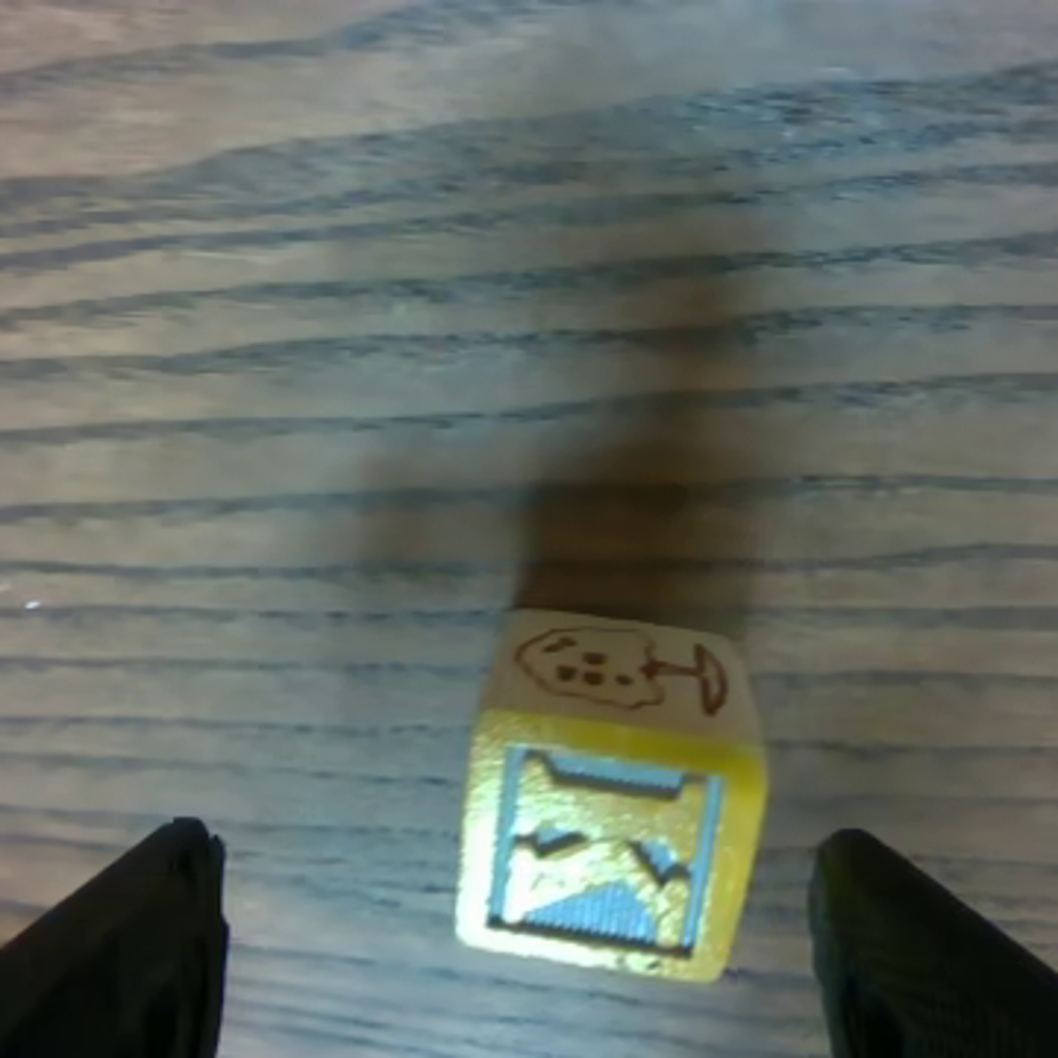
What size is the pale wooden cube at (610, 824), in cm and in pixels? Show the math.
Physical size: about 4.0 cm
Endpoints: (590, 966), (640, 625)
Size in the image = sqrt((640 - 590)^2 + (966 - 625)^2) = 345 px
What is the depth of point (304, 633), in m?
0.13
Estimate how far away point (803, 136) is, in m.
0.11
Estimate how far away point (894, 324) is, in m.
0.11
